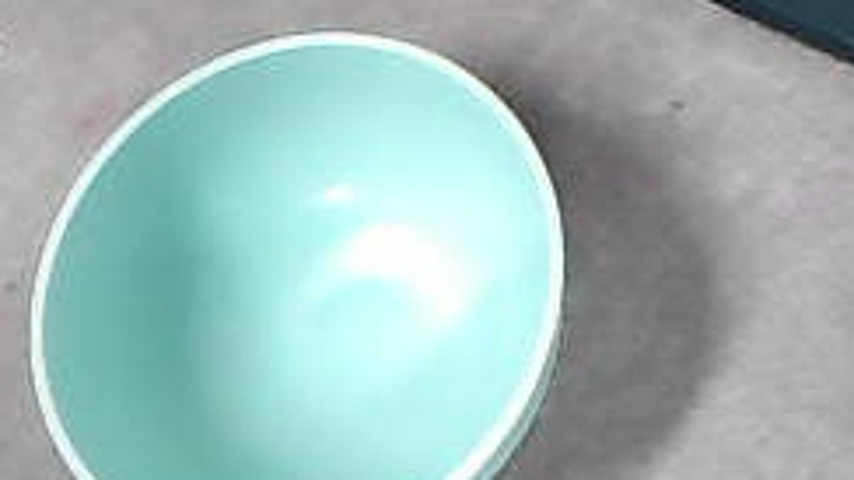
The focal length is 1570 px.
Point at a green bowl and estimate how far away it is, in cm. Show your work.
Pixel: (306, 264)
Endpoints: (36, 301), (558, 301)
Size in pixels = 558 − 36 = 522 px
Actual size ≈ 12.3 cm
Distance from the camera = focal length × actual size ÷ size in pixels = 1570 × 12.3 ÷ 522 = 37.0 cm
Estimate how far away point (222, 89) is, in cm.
37.9
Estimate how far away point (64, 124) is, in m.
0.438
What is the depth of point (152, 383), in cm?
38.2
